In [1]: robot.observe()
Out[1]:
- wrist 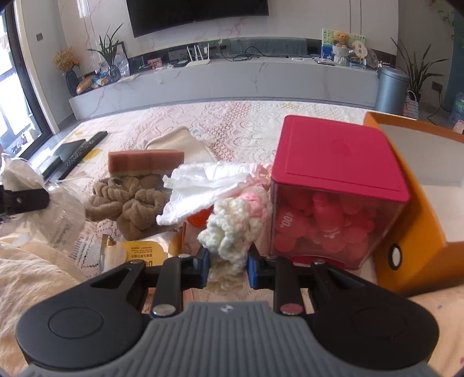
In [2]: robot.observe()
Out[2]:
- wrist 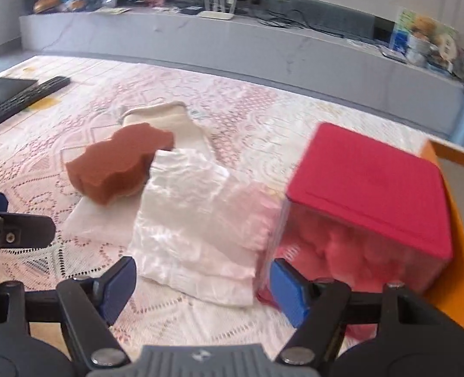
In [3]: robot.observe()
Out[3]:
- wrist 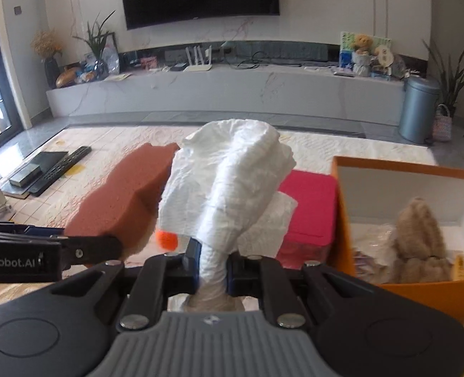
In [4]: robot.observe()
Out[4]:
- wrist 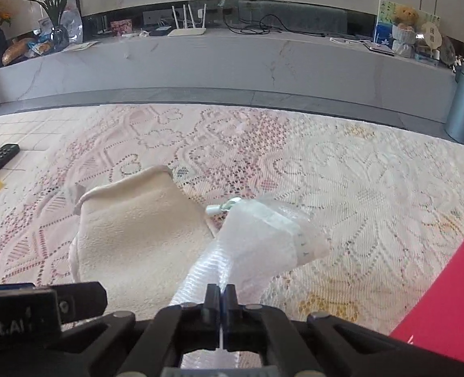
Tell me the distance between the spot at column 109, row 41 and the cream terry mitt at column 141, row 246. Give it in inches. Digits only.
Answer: 67.4
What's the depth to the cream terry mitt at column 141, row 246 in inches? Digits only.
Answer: 9.0
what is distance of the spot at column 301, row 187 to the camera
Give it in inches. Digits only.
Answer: 11.8
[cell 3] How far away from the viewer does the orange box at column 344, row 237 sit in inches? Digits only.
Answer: 9.7
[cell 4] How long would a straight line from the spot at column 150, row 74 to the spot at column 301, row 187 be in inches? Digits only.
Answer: 59.6
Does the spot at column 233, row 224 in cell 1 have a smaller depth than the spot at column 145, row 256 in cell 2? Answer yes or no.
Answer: Yes
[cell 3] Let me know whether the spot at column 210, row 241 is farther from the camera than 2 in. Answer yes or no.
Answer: Yes
